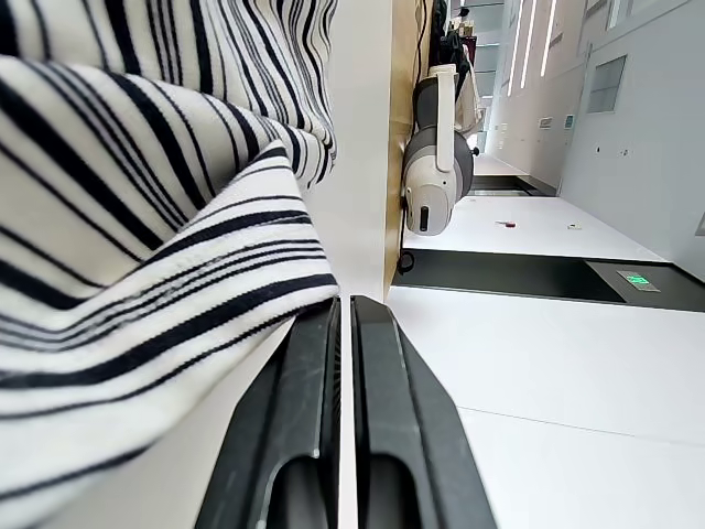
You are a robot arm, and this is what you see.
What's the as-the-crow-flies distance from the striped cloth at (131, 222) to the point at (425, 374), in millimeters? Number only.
72
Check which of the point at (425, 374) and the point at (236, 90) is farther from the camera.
point at (236, 90)
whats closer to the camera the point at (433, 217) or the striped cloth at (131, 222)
striped cloth at (131, 222)
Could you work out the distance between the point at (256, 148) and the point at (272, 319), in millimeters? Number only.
52
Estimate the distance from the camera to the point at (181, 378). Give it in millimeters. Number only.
69
